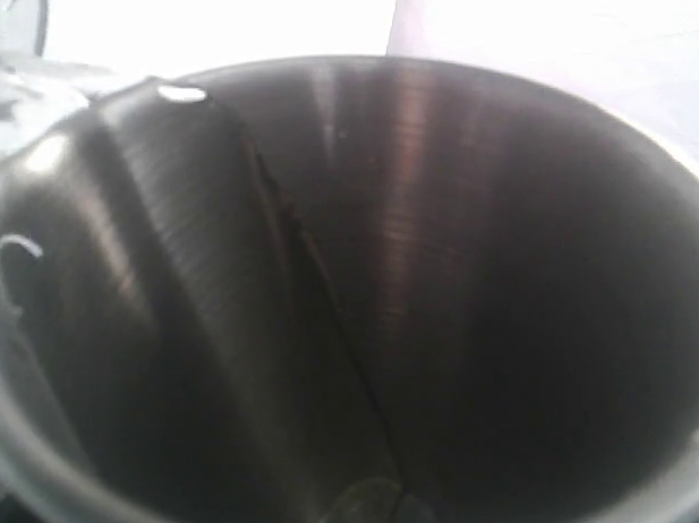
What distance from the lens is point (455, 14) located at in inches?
33.96

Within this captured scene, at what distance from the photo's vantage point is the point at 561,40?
2.461 ft

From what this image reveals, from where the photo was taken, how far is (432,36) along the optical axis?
86.8 cm

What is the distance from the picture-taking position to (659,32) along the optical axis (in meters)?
0.675

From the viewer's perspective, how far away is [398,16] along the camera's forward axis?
0.921 meters

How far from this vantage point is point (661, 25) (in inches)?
26.59

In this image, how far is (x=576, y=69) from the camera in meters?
0.728

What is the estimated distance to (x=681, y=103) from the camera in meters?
0.644
